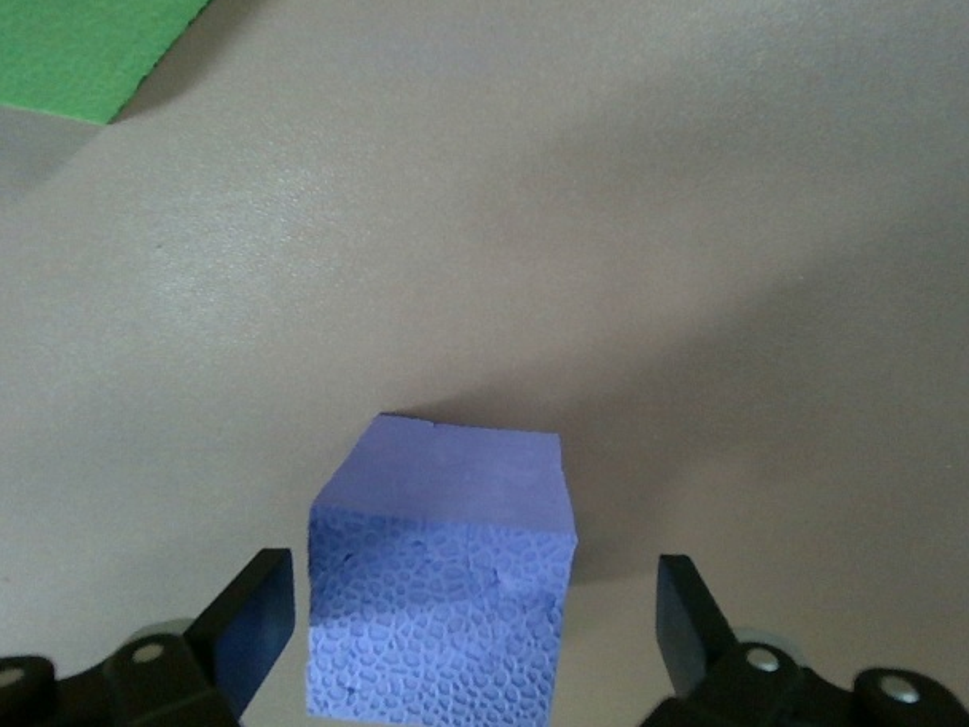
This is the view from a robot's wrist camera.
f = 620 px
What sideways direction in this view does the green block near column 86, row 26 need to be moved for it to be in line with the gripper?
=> Right.
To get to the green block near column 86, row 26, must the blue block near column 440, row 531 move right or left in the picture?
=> Left.
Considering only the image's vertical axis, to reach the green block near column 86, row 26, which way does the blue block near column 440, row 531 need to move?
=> Up.
